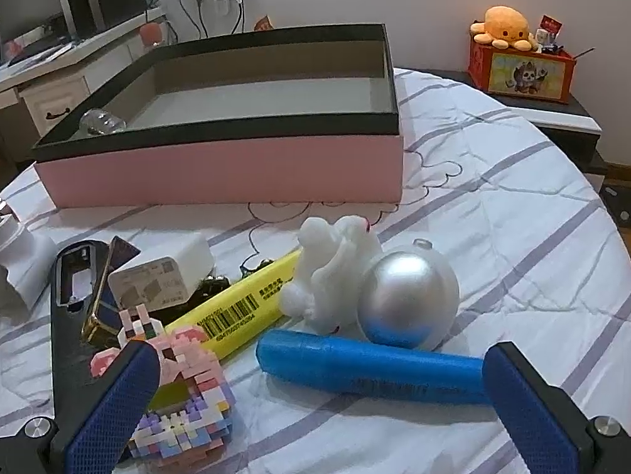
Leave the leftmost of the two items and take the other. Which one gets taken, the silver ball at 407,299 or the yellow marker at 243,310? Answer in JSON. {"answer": "the silver ball"}
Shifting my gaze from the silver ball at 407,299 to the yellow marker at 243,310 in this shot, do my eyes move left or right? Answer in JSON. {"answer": "left"}
